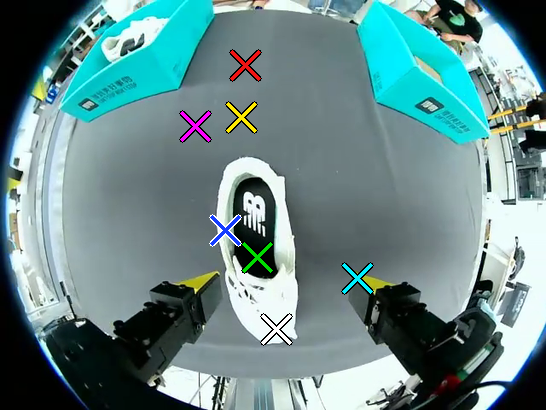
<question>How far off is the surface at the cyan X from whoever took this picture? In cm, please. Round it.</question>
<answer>about 10 cm</answer>
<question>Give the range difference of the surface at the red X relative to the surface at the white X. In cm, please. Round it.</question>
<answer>about 4 cm</answer>
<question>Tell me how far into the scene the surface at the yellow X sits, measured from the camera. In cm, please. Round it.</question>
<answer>about 27 cm</answer>
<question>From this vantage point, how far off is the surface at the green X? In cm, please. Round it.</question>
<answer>about 24 cm</answer>
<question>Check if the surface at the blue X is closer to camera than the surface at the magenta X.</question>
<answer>yes</answer>
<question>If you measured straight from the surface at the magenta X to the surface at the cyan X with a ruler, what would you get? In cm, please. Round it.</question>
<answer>about 32 cm</answer>
